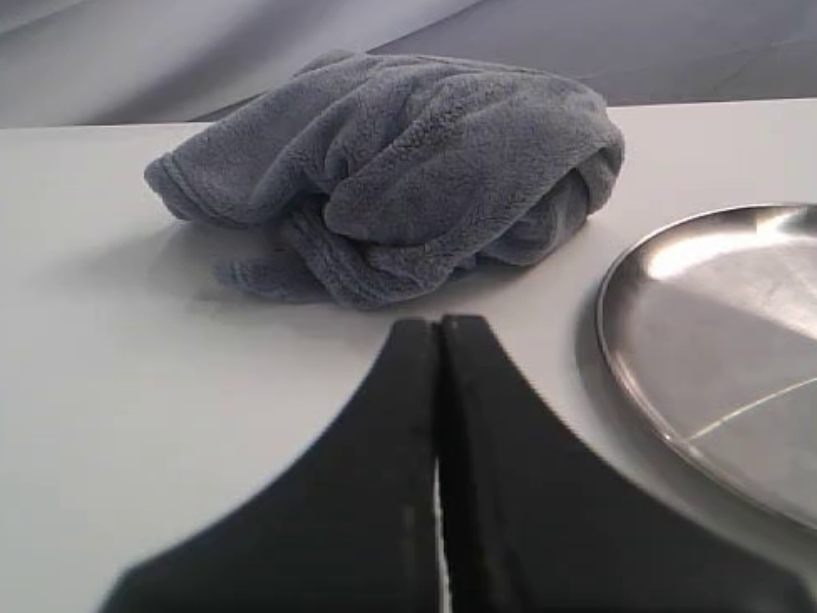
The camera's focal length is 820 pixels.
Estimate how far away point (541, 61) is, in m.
1.13
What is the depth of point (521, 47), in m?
1.12
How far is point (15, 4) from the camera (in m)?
1.09
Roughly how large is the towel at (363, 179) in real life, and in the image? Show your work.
Physical size ≈ 23.9 cm
Edges: (211, 223), (606, 110)
Size in pixels = √((606 - 211)² + (223 - 110)²) = 411 px
